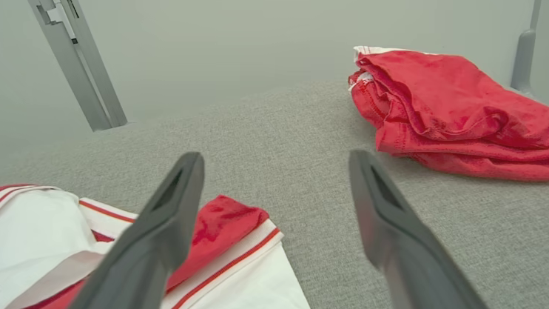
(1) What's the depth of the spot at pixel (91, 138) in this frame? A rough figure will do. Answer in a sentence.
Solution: It's about 17 inches away.
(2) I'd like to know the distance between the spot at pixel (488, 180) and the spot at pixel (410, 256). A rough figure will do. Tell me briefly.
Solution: Around 9 inches.
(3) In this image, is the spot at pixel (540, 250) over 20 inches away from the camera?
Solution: No.
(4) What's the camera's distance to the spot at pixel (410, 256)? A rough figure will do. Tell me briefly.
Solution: 3 inches.
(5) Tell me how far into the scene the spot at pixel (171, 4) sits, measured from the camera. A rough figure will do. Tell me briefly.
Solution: About 26 inches.
